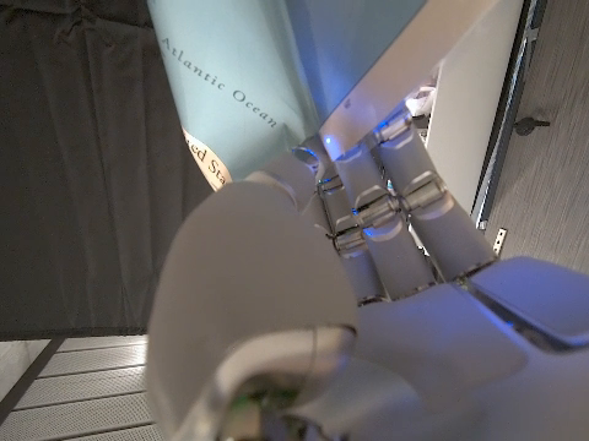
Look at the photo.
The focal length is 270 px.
Operator: Please tell me the depth of pixel (583, 158) as seen from the camera.
Robot: 4.0ft
Operator: How far is pixel (502, 240) from me, looking through this camera?
Robot: 5.2ft
Operator: How distant is pixel (583, 158) from pixel (470, 191)?
Robot: 1.9ft
Operator: Let me know whether pixel (513, 139) is farther from the camera than 3ft.
Robot: yes
